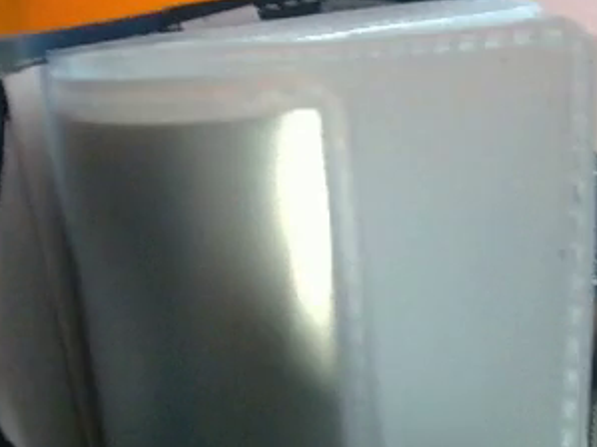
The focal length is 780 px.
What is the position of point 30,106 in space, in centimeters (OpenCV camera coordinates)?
(-2.2, -0.9, 6.2)

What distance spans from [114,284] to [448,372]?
1.04 inches

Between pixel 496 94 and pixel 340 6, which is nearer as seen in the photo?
pixel 496 94

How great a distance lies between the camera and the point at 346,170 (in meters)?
0.055

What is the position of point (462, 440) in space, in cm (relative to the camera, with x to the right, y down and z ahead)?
(1.3, 1.7, 6.2)

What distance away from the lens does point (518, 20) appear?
0.193 feet

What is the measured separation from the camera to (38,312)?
64mm

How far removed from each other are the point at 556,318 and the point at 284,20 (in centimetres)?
6.4

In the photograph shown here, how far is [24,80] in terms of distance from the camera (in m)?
0.062

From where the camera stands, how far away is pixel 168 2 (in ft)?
0.827

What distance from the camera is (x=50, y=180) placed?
2.46 inches

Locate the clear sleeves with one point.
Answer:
[418, 346]

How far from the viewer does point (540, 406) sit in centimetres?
6.4

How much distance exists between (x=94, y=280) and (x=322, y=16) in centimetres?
6.4

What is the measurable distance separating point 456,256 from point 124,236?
2.5cm

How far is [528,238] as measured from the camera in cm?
6.2

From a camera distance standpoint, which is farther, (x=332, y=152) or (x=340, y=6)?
(x=340, y=6)
